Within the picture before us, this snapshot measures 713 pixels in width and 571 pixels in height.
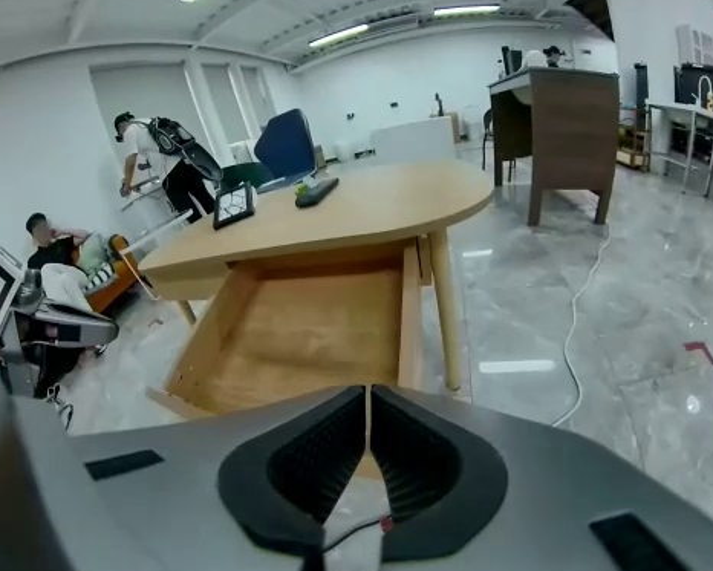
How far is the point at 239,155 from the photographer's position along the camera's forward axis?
344.8cm

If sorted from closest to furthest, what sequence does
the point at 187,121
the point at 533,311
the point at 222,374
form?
the point at 222,374 → the point at 533,311 → the point at 187,121

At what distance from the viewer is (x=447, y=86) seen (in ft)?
11.605

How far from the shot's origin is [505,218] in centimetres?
111.9

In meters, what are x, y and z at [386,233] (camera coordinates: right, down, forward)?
(0.036, -0.063, 0.273)

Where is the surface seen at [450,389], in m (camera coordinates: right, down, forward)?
(0.232, 0.262, 0.523)

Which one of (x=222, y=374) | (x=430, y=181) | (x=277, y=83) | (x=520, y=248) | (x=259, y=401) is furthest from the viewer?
(x=277, y=83)

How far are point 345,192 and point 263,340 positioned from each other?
0.345 metres

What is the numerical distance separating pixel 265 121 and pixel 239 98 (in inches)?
30.48

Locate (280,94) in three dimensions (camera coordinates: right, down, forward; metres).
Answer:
(-1.702, -4.162, 3.992)

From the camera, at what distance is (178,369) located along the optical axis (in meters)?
0.292

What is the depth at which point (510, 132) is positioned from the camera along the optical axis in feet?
3.992

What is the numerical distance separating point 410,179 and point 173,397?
0.562 meters

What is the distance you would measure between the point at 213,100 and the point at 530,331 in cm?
474.9

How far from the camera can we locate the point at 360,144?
15.790 feet

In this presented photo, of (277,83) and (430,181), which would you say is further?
(277,83)

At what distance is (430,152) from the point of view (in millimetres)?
1844

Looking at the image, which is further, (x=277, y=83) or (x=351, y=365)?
(x=277, y=83)

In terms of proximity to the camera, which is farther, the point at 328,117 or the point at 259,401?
the point at 328,117

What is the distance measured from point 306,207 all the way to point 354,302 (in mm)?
234

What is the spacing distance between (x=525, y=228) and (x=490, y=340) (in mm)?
762

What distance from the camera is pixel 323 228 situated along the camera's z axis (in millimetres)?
327

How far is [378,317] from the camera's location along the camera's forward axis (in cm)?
32.7
